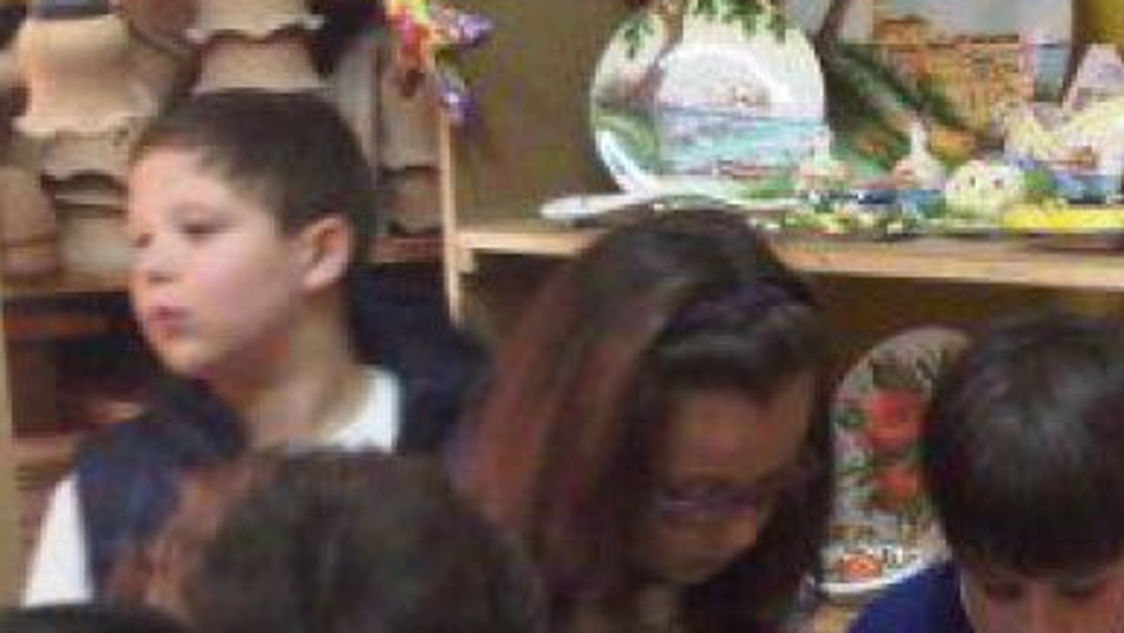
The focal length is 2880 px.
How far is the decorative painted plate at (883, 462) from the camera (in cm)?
210.5
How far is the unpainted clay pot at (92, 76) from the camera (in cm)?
221.7
